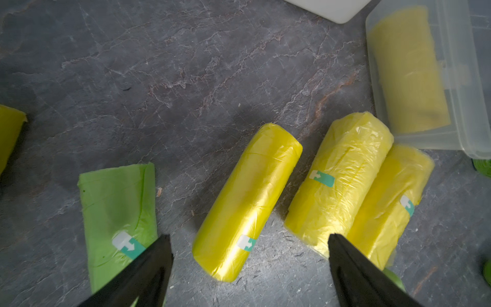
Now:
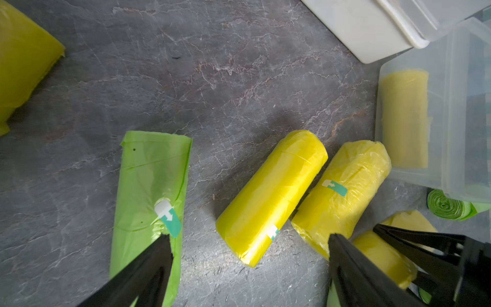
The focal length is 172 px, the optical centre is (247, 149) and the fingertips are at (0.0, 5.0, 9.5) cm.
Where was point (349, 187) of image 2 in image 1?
[337, 174]
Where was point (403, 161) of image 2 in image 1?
[416, 123]
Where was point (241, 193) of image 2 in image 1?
[213, 206]
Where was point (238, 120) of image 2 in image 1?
[202, 130]
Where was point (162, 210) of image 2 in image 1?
[120, 242]
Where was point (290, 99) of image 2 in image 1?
[256, 93]
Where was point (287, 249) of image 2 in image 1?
[287, 251]
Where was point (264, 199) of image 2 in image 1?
[231, 209]
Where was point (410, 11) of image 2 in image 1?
out of view
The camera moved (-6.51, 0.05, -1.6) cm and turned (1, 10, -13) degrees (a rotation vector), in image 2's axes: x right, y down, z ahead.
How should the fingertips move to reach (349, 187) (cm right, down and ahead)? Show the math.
Match in image 1: (337, 174)
Lens distortion: small
Corrected for the turn = (337, 174) rotated by (-1, -10, 13) degrees = (295, 190)
Parallax in x = 295 - 349 = -54 px
Pixels from centre = 295 - 247 = 48 px
Depth = (focal length * move right - pixels from centre * move ahead) / parallax = (172 * (-6.51) - 48 * (-1.6)) / (-54) = (-1119.72 - (-76.8)) / (-54) = -1042.92 / (-54) = 19.3 cm
Right of the camera ~ 11.5 cm
Down from the camera ~ 4.0 cm
From the fingertips = (right, down, depth) - fingertips = (11.5, 4.0, 19.3) - (0.0, 5.0, 9.5) = (11.5, -1.0, 9.8) cm
If I closed now, would that point be between the fingertips? no
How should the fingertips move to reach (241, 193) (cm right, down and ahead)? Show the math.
Match in image 1: (213, 206)
Lens distortion: small
Corrected for the turn = (213, 206) rotated by (-1, -10, 13) degrees = (167, 200)
Parallax in x = 167 - 241 = -74 px
Pixels from centre = 167 - 247 = -80 px
Depth = (focal length * move right - pixels from centre * move ahead) / parallax = (172 * (-6.51) - (-80) * (-1.6)) / (-74) = (-1119.72 - 128) / (-74) = -1247.72 / (-74) = 16.9 cm
Right of the camera ~ -0.6 cm
Down from the camera ~ 4.0 cm
From the fingertips = (right, down, depth) - fingertips = (-0.6, 4.0, 16.9) - (0.0, 5.0, 9.5) = (-0.6, -1.0, 7.4) cm
If I closed now, would that point be between the fingertips? no
